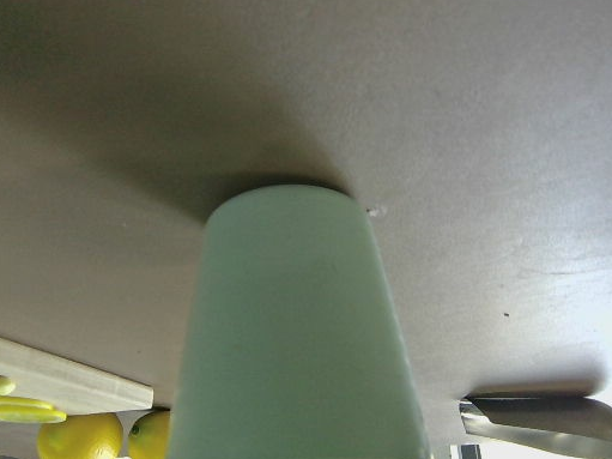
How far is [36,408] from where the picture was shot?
1.341 ft

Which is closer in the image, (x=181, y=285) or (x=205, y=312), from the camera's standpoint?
(x=205, y=312)

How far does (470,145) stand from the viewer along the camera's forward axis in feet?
0.528

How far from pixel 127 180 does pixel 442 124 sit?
0.096 m

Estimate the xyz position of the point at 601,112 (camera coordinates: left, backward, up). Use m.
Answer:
(-0.078, -0.149, 0.031)

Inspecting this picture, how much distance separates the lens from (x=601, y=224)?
0.682 ft

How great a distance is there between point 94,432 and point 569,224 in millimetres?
426

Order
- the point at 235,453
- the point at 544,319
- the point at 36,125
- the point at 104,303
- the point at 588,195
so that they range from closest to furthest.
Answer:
the point at 235,453
the point at 36,125
the point at 588,195
the point at 104,303
the point at 544,319

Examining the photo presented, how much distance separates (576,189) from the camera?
7.29 inches

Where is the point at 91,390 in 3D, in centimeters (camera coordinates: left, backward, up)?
(15.0, -38.1, -11.2)

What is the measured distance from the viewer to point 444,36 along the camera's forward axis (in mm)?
123

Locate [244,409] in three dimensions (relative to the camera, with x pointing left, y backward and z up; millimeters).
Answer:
(14, -128, -41)

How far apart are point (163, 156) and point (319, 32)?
6.3 cm

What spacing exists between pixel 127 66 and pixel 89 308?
0.181 metres

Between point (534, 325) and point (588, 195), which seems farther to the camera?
point (534, 325)

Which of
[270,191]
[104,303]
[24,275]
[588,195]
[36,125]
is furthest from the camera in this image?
[104,303]

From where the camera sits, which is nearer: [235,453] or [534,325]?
[235,453]

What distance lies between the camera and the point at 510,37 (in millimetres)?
125

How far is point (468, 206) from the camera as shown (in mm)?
193

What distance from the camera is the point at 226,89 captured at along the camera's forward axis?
13.6 cm

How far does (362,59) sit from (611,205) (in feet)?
0.386

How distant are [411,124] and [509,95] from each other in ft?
0.082

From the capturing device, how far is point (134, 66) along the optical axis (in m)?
0.128
